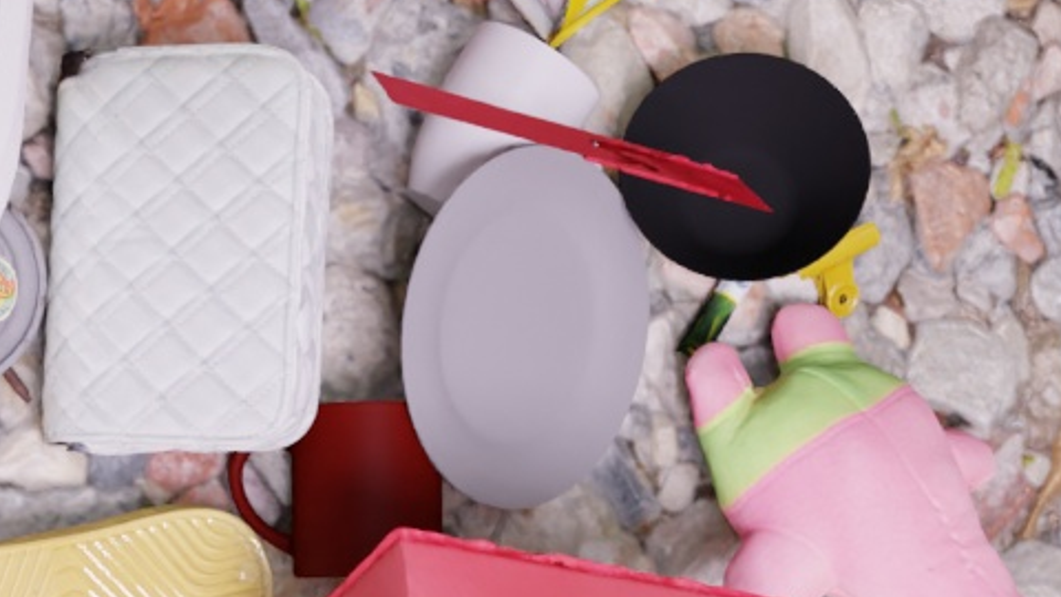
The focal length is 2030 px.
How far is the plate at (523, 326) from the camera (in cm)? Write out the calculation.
Endpoints: (526, 145), (523, 508)
Physical span ≈ 17.8 cm
Span in the image = sqrt((526 - 523)^2 + (508 - 145)^2) = 363 px
Distance = focal length * physical span / span in the image = 2030 * 17.8 / 363 = 99.5 cm
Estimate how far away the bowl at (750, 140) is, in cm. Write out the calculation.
Endpoints: (614, 176), (870, 176)
Physical span ≈ 13.1 cm
Span in the image = 870 - 614 = 256 px
Distance = focal length * physical span / span in the image = 2030 * 13.1 / 256 = 103.9 cm
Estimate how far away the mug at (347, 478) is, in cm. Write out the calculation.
Endpoints: (243, 521), (417, 435)
Physical span ≈ 9.5 cm
Span in the image = sqrt((417 - 243)^2 + (521 - 435)^2) = 194 px
Distance = focal length * physical span / span in the image = 2030 * 9.5 / 194 = 99.4 cm
